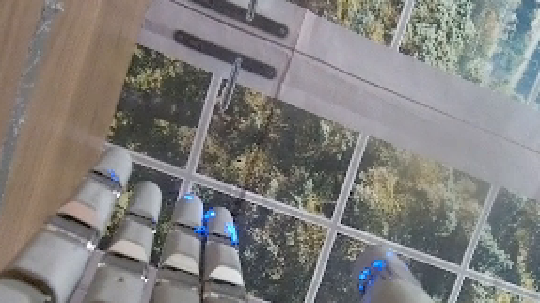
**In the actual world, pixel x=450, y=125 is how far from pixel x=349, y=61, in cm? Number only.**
15.8

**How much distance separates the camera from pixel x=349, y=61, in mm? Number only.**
561

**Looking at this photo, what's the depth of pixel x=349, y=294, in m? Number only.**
0.559

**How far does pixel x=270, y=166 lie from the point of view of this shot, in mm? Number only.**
540

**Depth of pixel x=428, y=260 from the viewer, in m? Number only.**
0.582

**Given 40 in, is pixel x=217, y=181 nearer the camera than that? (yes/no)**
yes

